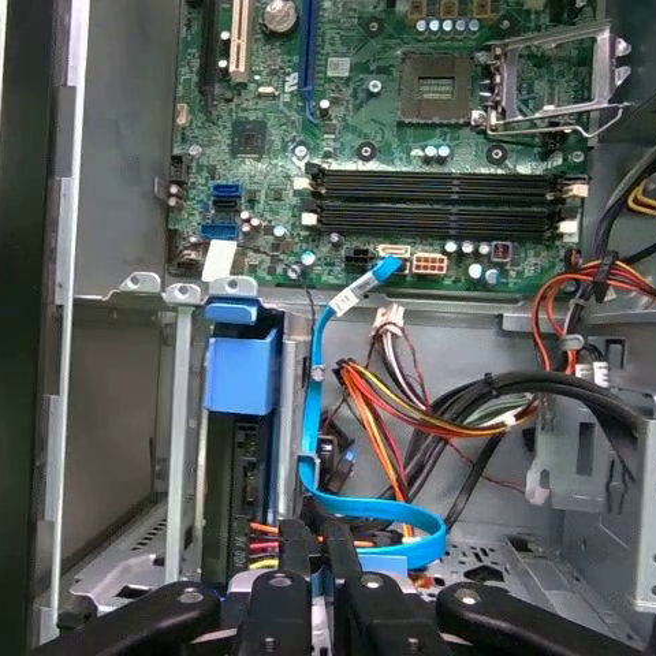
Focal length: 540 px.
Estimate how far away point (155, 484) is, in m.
0.349
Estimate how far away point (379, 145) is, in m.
0.326
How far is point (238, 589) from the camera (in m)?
0.114
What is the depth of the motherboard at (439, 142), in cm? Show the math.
Physical size ≈ 24.8 cm
Opposite edges: (175, 132), (587, 148)
Size in pixels = sqrt((587 - 175)^2 + (148 - 132)^2) = 412 px
Distance from the camera = focal length * physical size / size in pixels = 540 * 24.8 / 412 = 32.5 cm
